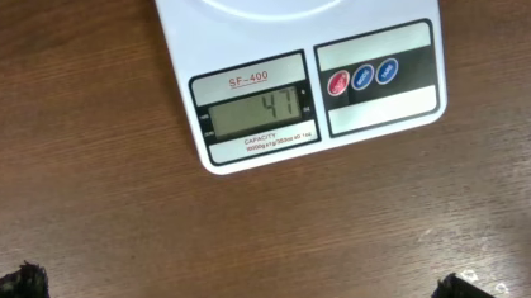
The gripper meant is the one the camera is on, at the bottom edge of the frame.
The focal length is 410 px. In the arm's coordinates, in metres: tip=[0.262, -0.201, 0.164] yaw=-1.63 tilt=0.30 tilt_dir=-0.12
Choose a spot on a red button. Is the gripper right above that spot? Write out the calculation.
Red button: at (339, 81)
Going straight down, the gripper lands at: (241, 166)
Gap right in the picture ≈ 0.056 m
Gap up in the picture ≈ 0.050 m
Picture right, in the arm's axes = (cos(yaw), sin(yaw)) = (cos(-1.63), sin(-1.63)) = (-0.059, -0.998)
Picture up, in the arm's axes = (-sin(yaw), cos(yaw)) = (0.998, -0.059)
Move = gap right * picture right + gap up * picture up = 0.056 * (-0.059, -0.998) + 0.050 * (0.998, -0.059) = (0.047, -0.059) m
Target = tip + move = (0.262, -0.201) + (0.047, -0.059) = (0.309, -0.260) m
Distance to move = sqrt(0.047^2 + (-0.059)^2) = 0.075 m
Lined up (within 0.02 m)? 0.075 >= 0.02, so no
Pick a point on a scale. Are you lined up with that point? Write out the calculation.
Scale: at (307, 53)
Going straight down, the gripper lands at: (241, 166)
Gap right in the picture ≈ 0.037 m
Gap up in the picture ≈ 0.066 m
Picture right, in the arm's axes = (cos(yaw), sin(yaw)) = (cos(-1.63), sin(-1.63)) = (-0.059, -0.998)
Picture up, in the arm's axes = (-sin(yaw), cos(yaw)) = (0.998, -0.059)
Move = gap right * picture right + gap up * picture up = 0.037 * (-0.059, -0.998) + 0.066 * (0.998, -0.059) = (0.064, -0.041) m
Target = tip + move = (0.262, -0.201) + (0.064, -0.041) = (0.326, -0.242) m
Distance to move = sqrt(0.064^2 + (-0.041)^2) = 0.076 m
Lined up (within 0.02 m)? 0.076 >= 0.02, so no
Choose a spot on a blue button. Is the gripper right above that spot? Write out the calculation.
Blue button: at (389, 67)
Going straight down, the gripper lands at: (241, 166)
Gap right in the picture ≈ 0.086 m
Gap up in the picture ≈ 0.059 m
Picture right, in the arm's axes = (cos(yaw), sin(yaw)) = (cos(-1.63), sin(-1.63)) = (-0.059, -0.998)
Picture up, in the arm's axes = (-sin(yaw), cos(yaw)) = (0.998, -0.059)
Move = gap right * picture right + gap up * picture up = 0.086 * (-0.059, -0.998) + 0.059 * (0.998, -0.059) = (0.054, -0.089) m
Target = tip + move = (0.262, -0.201) + (0.054, -0.089) = (0.316, -0.290) m
Distance to move = sqrt(0.054^2 + (-0.089)^2) = 0.104 m
Lined up (within 0.02 m)? 0.104 >= 0.02, so no
